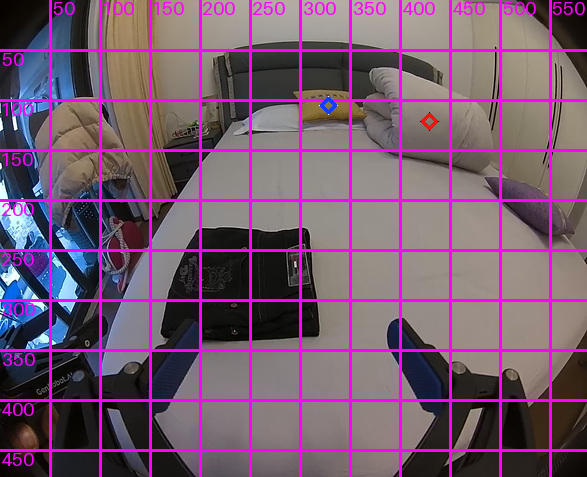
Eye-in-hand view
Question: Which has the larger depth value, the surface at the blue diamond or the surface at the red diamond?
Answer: surface at the blue diamond

